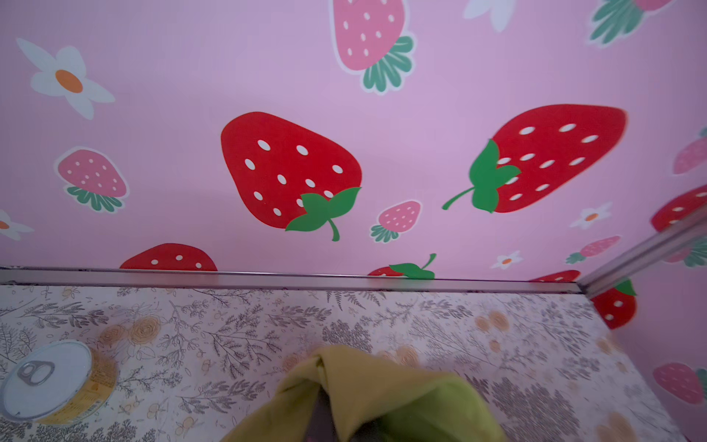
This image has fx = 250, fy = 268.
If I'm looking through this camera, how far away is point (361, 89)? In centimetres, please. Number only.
25.3

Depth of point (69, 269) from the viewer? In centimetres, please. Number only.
41.0

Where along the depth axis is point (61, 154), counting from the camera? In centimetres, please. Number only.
27.4

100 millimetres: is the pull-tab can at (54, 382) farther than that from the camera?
yes

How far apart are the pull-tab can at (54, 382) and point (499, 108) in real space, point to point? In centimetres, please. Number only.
56.5

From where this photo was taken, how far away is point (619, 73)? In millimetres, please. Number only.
259

